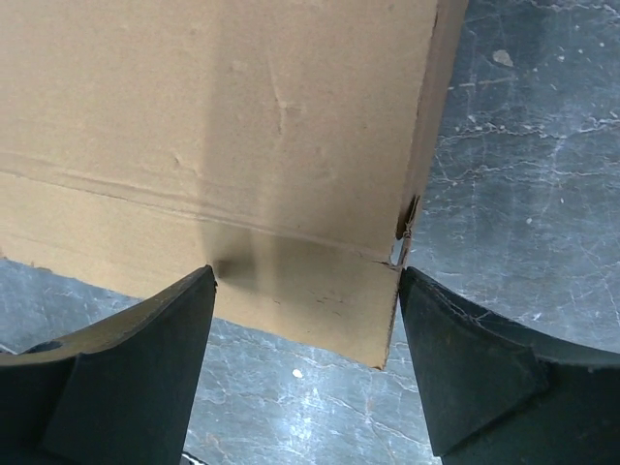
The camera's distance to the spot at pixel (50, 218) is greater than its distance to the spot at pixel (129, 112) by 3.6 cm.
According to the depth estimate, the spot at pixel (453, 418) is 9.4 cm from the camera.
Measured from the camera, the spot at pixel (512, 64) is 16.2 cm away.
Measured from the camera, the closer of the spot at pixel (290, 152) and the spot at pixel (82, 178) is the spot at pixel (290, 152).
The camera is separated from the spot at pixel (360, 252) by 12.8 cm.
